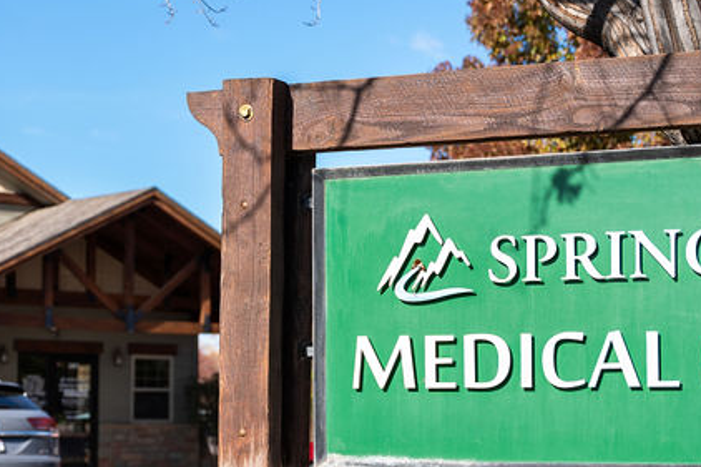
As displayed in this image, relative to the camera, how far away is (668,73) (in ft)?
18.6

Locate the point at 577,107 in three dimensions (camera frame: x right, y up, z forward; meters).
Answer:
(0.85, 0.47, 5.74)

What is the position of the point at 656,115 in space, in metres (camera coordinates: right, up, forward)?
(1.13, 0.43, 5.65)

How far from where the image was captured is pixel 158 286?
1119 inches

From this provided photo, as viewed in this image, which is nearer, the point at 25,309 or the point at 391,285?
the point at 391,285

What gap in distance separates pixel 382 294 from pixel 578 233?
805mm

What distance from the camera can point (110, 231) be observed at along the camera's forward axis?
27.0m

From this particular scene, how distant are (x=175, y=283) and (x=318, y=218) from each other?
2056 cm

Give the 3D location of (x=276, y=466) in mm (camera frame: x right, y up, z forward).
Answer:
(-292, -919, 5921)

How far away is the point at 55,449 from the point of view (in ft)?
54.5

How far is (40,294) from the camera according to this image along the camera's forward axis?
26227 mm

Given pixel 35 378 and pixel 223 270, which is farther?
pixel 35 378

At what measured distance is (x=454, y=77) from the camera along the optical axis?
19.6 feet

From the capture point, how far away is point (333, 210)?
19.9ft

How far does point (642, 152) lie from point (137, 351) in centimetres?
2367

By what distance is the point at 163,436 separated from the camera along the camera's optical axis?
93.6ft

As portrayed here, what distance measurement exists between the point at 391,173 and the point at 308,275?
540 millimetres

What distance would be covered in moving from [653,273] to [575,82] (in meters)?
0.78

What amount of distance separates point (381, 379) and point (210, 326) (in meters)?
20.9

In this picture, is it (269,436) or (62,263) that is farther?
(62,263)

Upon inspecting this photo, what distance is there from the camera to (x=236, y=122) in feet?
20.1
